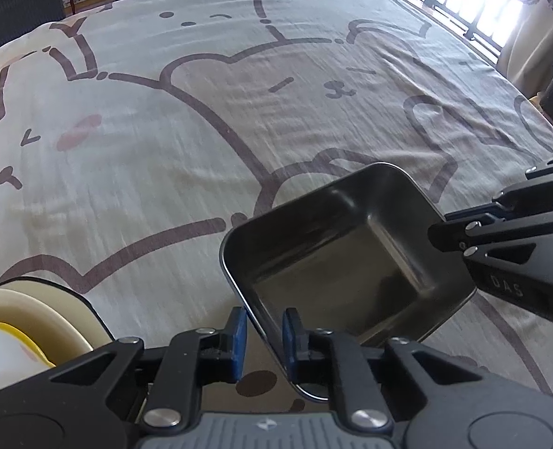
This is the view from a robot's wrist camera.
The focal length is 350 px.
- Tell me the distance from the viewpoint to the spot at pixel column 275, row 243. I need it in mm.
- The distance between the lens and the spot at pixel column 275, row 243 is 208 mm.
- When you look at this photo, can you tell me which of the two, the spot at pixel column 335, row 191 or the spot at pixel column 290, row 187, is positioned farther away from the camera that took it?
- Between the spot at pixel column 335, row 191 and the spot at pixel column 290, row 187, the object deeper in the scene is the spot at pixel column 290, row 187.
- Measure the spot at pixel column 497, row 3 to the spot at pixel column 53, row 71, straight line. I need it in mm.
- The Euclidean distance from the spot at pixel column 497, row 3 to the spot at pixel column 53, row 71 measures 2590 mm.
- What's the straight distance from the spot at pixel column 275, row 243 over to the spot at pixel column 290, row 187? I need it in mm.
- The actual distance between the spot at pixel column 275, row 243 and the spot at pixel column 290, row 187 is close to 74 mm.
